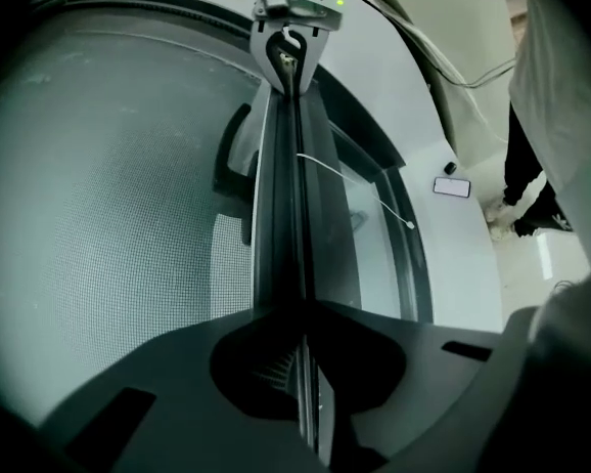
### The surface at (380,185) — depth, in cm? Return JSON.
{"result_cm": 69.8}

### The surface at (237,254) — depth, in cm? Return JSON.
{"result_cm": 15.7}

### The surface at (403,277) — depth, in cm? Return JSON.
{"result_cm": 56.2}

